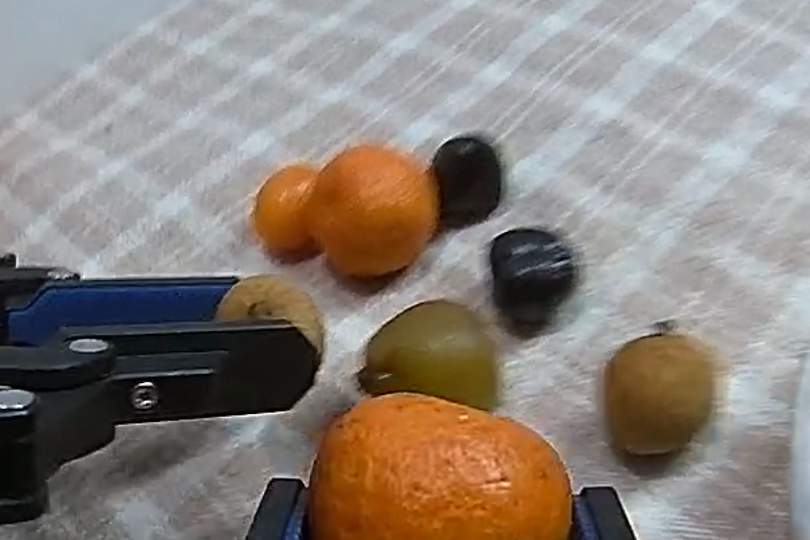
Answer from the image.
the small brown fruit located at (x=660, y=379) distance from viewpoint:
0.173 meters
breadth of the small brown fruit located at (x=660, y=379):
0.025 meters
